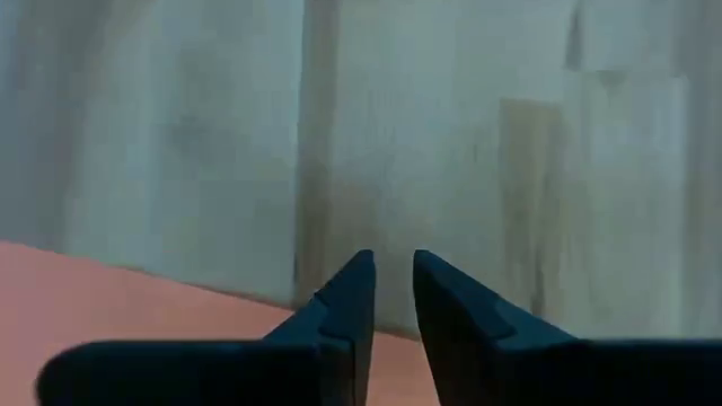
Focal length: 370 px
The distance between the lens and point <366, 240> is 11.6 centimeters.
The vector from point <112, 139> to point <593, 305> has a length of 16.4 centimeters.
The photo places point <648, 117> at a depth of 12.5 centimeters.
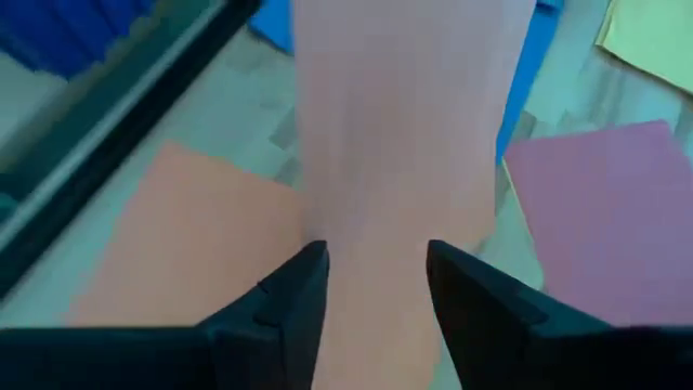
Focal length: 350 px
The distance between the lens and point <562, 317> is 6.1 centimeters.
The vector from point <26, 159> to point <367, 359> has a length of 35.1 centimeters.
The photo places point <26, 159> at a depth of 31.0 centimeters.
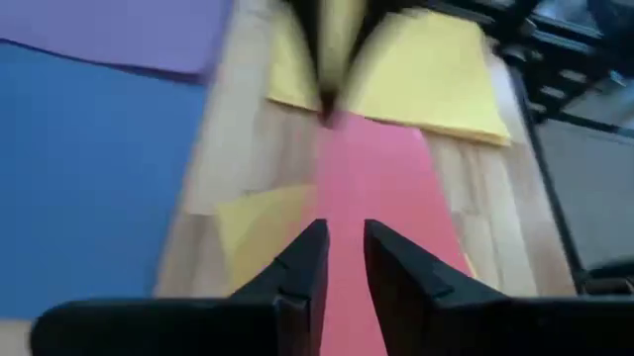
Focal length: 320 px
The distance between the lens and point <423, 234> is 33.0 centimeters.
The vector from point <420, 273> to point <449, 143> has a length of 36.8 centimeters.
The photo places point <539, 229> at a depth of 37.3 centimeters.
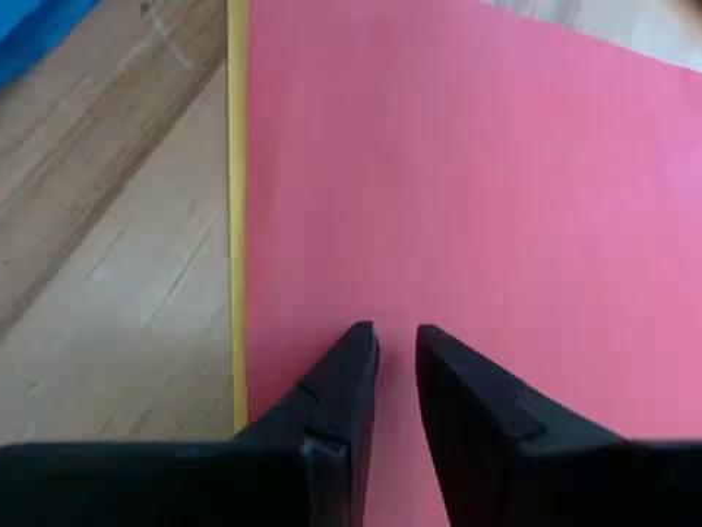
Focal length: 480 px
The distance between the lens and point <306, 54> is 11.7 centimeters.
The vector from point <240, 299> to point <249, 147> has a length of 3.4 centimeters.
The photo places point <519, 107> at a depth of 13.7 centimeters.
